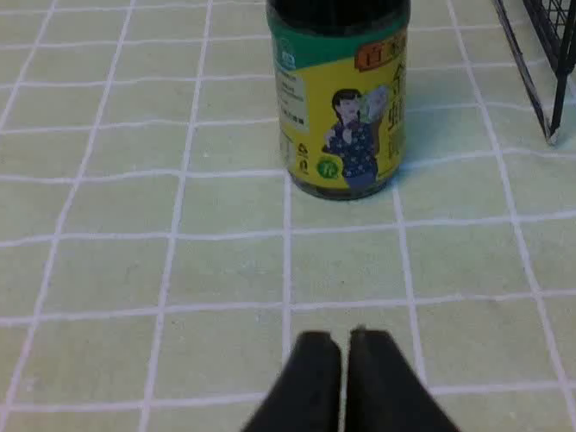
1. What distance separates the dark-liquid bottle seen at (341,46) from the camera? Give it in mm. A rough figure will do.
286
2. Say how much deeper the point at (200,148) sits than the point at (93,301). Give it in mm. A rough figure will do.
64
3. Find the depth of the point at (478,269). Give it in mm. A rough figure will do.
308
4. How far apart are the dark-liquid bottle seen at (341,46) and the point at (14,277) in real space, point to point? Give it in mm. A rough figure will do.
161
